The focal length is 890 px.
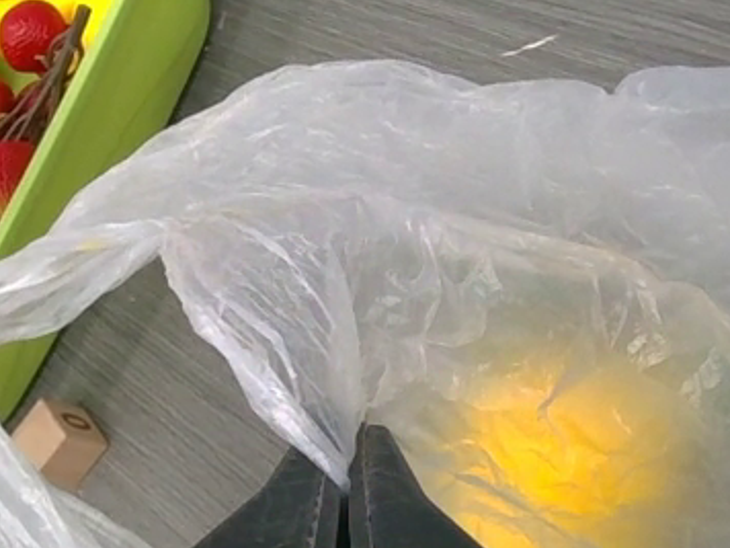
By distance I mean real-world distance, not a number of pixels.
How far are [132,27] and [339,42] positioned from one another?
3.98 inches

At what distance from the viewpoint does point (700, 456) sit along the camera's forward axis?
0.797 feet

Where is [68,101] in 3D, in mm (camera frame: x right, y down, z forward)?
(-137, -79, 416)

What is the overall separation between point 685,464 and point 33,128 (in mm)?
370

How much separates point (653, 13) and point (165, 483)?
302 mm

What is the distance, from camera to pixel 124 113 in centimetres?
45.3

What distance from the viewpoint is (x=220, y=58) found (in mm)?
493

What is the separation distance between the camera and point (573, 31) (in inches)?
15.42

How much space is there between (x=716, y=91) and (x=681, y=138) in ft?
0.105

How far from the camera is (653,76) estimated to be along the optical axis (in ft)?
1.175

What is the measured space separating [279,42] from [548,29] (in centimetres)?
14.8

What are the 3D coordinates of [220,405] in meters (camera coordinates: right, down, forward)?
(-0.068, 0.062, 0.416)

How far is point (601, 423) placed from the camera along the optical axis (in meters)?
0.220

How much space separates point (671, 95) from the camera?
0.345 meters

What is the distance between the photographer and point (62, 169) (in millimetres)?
427

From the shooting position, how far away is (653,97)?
34.9cm

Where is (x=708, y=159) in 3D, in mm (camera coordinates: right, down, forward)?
(119, -39, 309)

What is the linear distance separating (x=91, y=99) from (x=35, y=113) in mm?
57
